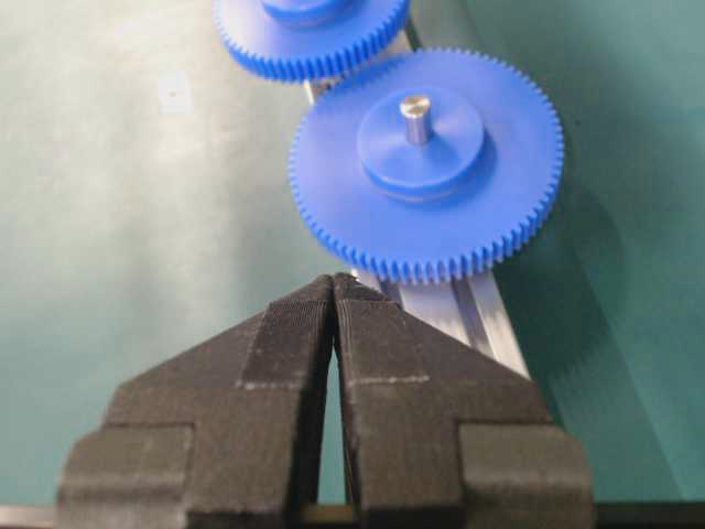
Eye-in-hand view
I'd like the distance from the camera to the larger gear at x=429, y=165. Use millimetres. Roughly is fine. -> 295 mm
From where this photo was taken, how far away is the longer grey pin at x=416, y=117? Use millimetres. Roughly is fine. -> 286 mm
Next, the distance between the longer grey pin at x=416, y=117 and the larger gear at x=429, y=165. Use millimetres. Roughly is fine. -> 21 mm
